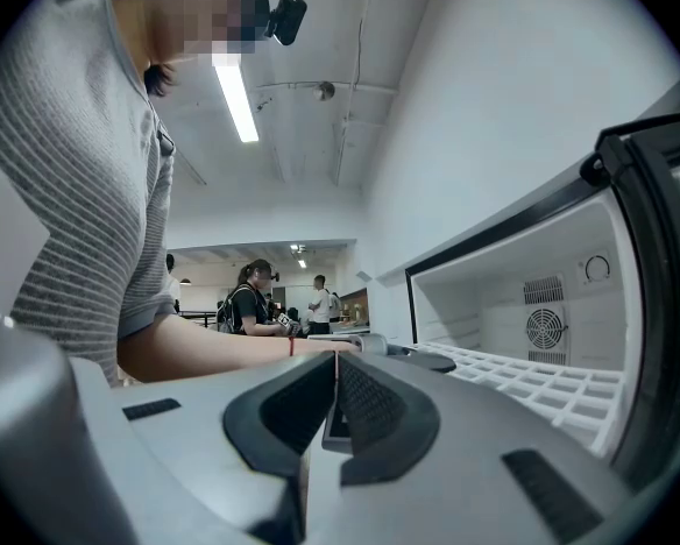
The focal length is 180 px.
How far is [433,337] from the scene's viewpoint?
14.87 inches

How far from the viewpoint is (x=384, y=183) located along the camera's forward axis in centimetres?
188.2

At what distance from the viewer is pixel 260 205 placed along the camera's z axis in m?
2.44

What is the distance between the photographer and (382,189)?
1.97 meters

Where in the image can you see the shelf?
(535,381)

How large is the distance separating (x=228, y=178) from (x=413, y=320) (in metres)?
3.26

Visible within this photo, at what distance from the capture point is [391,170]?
167.1 cm

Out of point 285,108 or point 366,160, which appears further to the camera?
point 366,160

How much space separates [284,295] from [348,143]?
11.837ft

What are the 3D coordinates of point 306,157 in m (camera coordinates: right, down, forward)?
(-0.462, -1.606, 2.167)

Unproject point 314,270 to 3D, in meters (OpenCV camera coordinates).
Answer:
(-0.642, -0.044, 4.484)

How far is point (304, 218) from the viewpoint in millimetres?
2491

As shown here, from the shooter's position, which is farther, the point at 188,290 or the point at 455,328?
the point at 188,290

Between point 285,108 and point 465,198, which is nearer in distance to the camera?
point 465,198

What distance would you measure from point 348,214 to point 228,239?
1848 mm

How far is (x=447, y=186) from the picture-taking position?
3.127 ft

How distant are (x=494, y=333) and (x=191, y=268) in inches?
232.38

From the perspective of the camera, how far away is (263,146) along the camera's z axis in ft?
6.14
